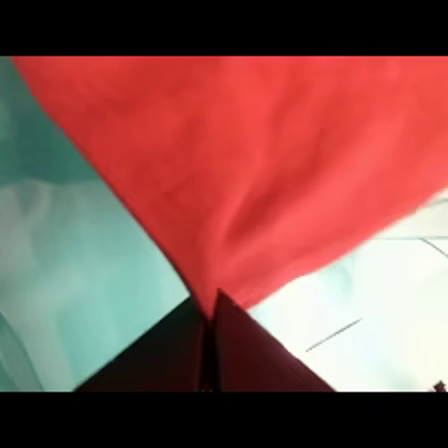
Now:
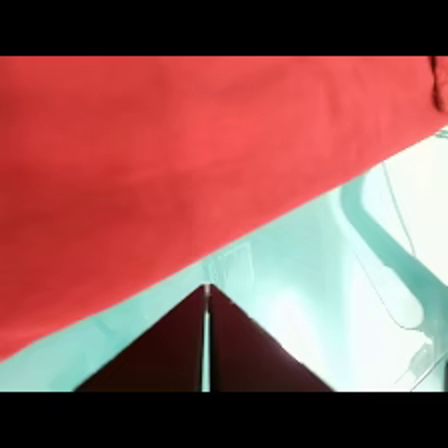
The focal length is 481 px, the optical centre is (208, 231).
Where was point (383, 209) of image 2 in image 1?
out of view
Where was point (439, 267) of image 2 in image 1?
out of view
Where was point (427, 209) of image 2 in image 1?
out of view
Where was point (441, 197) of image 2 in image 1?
out of view
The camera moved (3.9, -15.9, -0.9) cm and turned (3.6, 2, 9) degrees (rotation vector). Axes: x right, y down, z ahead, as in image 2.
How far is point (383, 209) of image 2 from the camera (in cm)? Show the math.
Same point in image 1: out of view, so can't triangulate
Estimated depth ≈ 42.3 cm
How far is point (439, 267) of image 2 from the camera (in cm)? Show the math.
Same point in image 1: out of view, so can't triangulate
Estimated depth ≈ 50.4 cm
